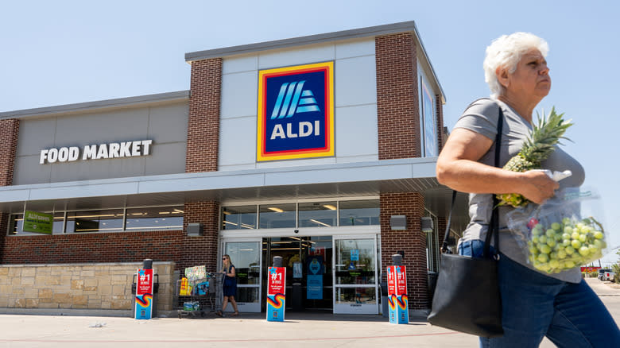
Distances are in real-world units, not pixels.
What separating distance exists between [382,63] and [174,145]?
6.98 m

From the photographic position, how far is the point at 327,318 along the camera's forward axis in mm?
12461

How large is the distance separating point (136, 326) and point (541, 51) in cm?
972

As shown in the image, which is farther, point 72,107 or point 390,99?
point 72,107

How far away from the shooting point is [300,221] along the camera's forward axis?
15.1m

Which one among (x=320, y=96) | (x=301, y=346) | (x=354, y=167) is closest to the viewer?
(x=301, y=346)

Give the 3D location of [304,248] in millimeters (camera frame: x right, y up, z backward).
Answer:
(-181, -2252, -15625)

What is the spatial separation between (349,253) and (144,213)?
7.01 meters

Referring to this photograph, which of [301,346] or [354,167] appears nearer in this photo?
[301,346]

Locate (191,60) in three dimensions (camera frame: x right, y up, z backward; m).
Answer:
(-3.81, 3.66, -16.64)

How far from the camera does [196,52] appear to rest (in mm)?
16578

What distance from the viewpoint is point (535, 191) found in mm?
1734

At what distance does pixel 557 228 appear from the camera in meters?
1.74

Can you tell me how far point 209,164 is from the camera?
15.7 metres

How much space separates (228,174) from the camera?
44.3 ft

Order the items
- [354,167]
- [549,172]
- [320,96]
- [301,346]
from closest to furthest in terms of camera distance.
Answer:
[549,172] < [301,346] < [354,167] < [320,96]

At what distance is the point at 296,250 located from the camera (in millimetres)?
15727

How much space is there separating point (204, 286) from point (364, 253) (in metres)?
4.37

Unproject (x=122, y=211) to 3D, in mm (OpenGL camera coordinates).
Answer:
(-6256, -1256, -17156)

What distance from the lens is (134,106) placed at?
1703cm

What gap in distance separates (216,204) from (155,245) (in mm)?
2496

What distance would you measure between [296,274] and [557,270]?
14.6 m

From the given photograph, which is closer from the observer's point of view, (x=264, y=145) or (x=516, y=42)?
(x=516, y=42)
